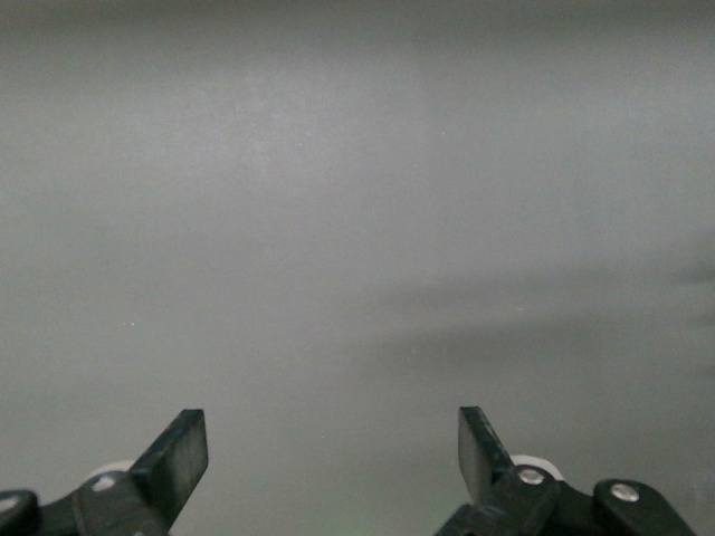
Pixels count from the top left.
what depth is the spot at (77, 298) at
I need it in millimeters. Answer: 585
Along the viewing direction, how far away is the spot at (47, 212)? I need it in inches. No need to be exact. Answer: 22
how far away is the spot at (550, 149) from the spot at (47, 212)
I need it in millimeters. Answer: 658
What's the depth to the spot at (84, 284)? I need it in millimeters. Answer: 581
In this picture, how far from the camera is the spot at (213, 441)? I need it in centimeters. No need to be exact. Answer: 62
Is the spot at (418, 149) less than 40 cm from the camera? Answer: nope
